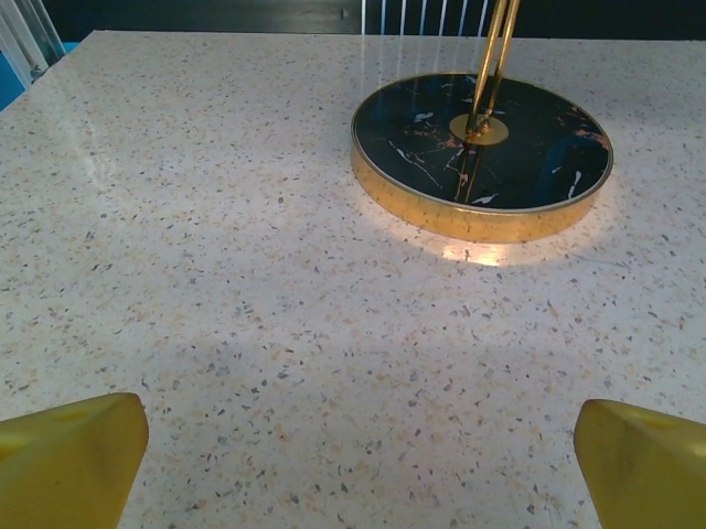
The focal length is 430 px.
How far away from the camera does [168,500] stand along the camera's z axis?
0.476ft

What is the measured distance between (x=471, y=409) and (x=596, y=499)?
3.19 inches

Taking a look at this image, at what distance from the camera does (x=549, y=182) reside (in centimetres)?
22.7

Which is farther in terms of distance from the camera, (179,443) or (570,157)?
(570,157)

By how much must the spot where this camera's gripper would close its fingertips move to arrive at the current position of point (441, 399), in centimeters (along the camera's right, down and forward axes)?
(3.4, 1.9, 7.6)

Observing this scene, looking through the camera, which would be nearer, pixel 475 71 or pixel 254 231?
pixel 254 231

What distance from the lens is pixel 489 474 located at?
151 mm

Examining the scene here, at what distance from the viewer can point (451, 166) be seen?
0.236m

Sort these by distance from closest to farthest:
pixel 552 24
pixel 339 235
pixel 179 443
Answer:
pixel 179 443 < pixel 339 235 < pixel 552 24

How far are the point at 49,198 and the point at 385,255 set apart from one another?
0.200 meters

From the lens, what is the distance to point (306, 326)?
0.192 m

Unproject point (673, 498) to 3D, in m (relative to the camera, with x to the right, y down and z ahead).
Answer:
(0.050, 0.036, 0.066)

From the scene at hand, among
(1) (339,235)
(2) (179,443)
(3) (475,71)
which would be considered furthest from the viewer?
(3) (475,71)

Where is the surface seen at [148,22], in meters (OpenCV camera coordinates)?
(-0.200, -0.236, 0.416)

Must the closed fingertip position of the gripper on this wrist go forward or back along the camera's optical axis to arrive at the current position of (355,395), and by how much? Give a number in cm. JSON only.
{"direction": "forward", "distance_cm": 7.7}

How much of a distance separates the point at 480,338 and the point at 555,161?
11.9 centimetres

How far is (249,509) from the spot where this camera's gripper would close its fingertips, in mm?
79

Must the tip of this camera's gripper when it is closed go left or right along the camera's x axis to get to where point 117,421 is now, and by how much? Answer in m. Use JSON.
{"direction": "left", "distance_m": 0.048}

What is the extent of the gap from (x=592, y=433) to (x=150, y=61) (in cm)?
42.2

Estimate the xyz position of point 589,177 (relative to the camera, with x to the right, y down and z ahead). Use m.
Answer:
(0.128, -0.046, 0.230)

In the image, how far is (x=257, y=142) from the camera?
0.288m

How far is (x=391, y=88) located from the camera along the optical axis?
11.64 inches

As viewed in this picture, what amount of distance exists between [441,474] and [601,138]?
21.7 cm

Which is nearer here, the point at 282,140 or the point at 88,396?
the point at 88,396

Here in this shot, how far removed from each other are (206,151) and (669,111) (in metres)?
0.335

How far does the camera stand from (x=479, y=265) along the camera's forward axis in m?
0.216

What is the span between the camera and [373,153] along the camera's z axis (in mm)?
243
